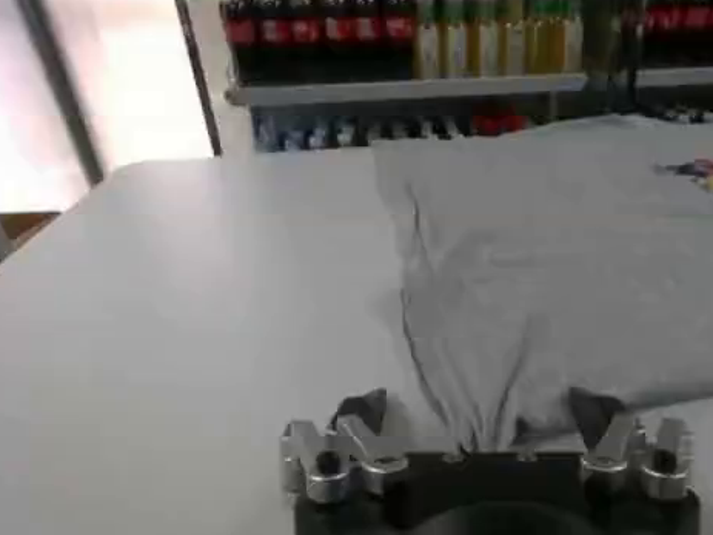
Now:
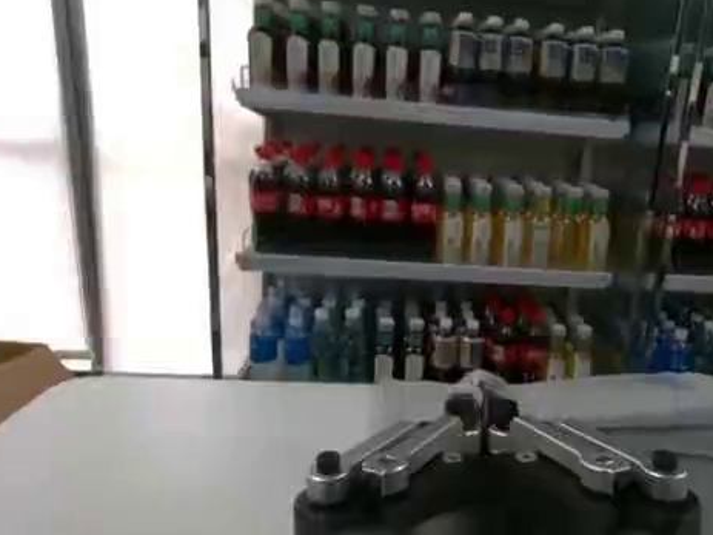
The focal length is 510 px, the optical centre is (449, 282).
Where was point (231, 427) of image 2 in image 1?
[269, 176]
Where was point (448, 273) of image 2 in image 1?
[430, 89]
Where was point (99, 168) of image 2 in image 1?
[56, 22]
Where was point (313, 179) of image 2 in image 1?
[285, 3]
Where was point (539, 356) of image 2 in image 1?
hidden
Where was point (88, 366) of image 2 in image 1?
hidden
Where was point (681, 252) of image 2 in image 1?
[654, 45]
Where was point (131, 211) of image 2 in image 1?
[104, 68]
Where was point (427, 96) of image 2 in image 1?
out of view
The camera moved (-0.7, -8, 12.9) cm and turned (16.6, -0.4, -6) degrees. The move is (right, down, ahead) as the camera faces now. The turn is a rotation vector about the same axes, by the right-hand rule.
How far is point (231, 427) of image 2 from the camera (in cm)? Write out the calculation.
In image 1: (269, 176)
Lens distortion: small
With the camera's turn undone = (269, 176) rotated by (-16.6, 0.4, 6) degrees = (281, 308)
Shift in y = 308 − 427 = -119 px
Pixels from centre = 308 − 282 = 26 px
Depth = (focal length × move down − pixels from centre × move ahead) ÷ shift = (510 × (-8) − 26 × 12.9) ÷ (-119) = (-4080 − 335.4) ÷ (-119) = -4415.4 ÷ (-119) = 37.1 cm
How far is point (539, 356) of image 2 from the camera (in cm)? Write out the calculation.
In image 1: hidden, so can't triangulate
Depth ≈ 127.6 cm
